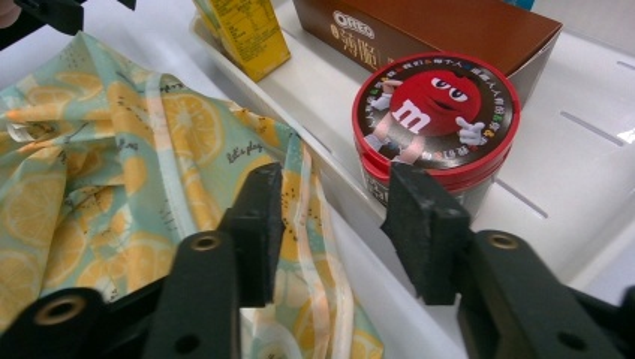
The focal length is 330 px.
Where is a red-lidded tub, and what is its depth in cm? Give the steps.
Pixel: (438, 106)
Endpoints: (353, 121), (511, 139)
Span in pixels = √((511 − 353)² + (139 − 121)²) = 159 px
Actual span ≈ 5.9 cm
Depth = focal length × actual span / span in pixels = 330 × 5.9 / 159 = 12.2 cm
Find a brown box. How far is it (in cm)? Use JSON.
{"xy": [378, 30], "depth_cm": 20.1}
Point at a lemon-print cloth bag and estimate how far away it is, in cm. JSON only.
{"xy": [131, 153], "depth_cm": 12.7}
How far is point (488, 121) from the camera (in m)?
0.120
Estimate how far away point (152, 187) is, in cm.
12.7
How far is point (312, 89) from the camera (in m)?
0.254
